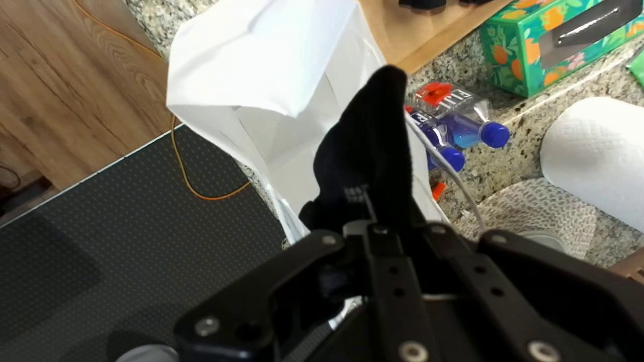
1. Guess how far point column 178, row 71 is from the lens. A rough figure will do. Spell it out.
Twenty-four centimetres.
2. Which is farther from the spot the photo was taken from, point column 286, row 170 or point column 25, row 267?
Point column 25, row 267.
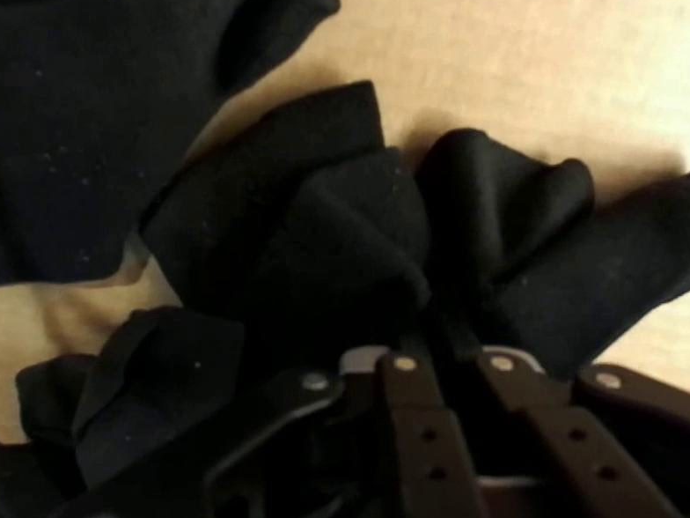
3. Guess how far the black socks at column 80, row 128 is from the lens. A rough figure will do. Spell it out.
Sixteen centimetres.
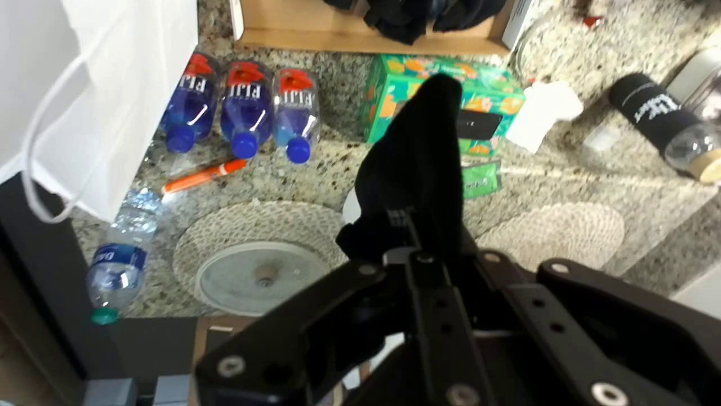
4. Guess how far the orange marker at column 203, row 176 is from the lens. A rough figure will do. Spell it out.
Fifty-nine centimetres.
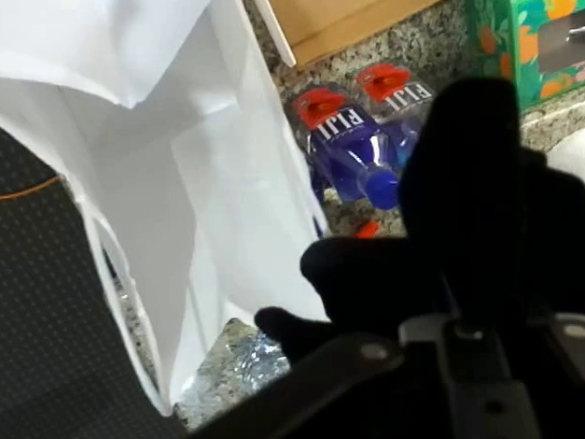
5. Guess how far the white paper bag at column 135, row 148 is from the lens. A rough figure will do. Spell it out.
Sixty-one centimetres.
